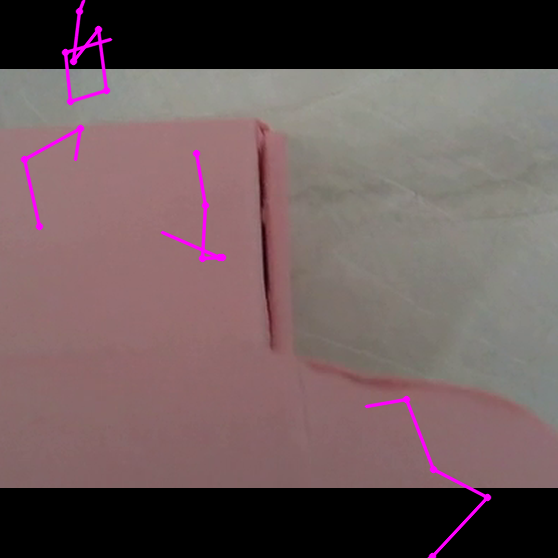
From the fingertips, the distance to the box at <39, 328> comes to fifty-four millimetres.
